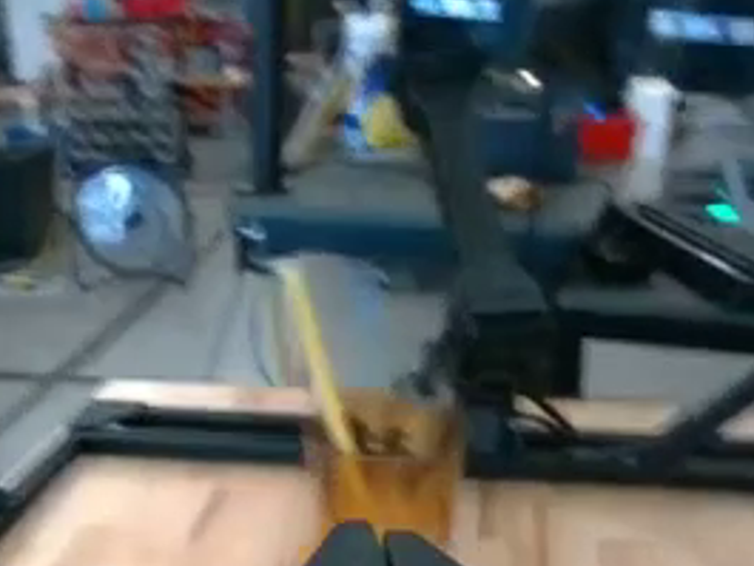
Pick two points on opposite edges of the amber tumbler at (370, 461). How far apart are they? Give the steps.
Physical size ≈ 8.7 cm
Edge pixels: (308, 454), (458, 473)
Apparent size = sqrt((458 - 308)^2 + (473 - 454)^2) = 151 px
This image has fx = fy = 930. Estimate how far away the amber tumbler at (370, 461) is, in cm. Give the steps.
Distance = focal length * physical size / apparent size = 930 * 8.7 / 151 = 53.6 cm
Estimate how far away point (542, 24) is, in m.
0.43
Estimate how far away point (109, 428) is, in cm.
85.1
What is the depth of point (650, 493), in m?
0.74
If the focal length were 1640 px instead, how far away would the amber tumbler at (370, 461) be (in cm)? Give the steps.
Distance = focal length * physical size / apparent size = 1640 * 8.7 / 151 = 94.5 cm
